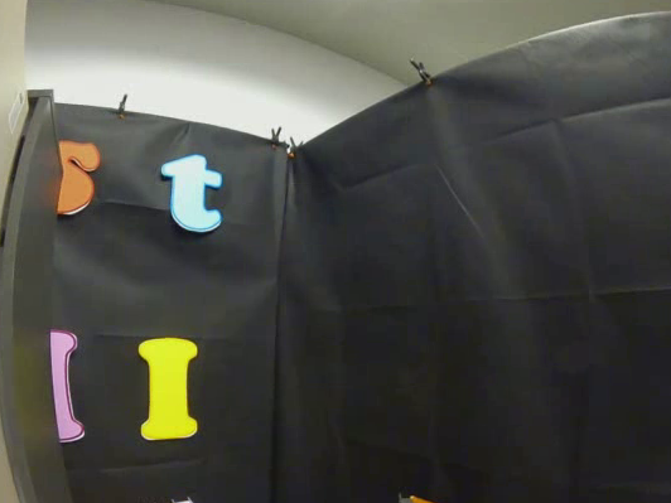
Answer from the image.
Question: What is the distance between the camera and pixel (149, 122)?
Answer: 104.9 centimeters.

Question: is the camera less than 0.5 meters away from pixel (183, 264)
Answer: No.

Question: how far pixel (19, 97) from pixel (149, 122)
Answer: 79.6 centimeters.

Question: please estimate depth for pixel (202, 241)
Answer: 106.3 centimeters.

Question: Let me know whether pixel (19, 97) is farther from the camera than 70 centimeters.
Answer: No.

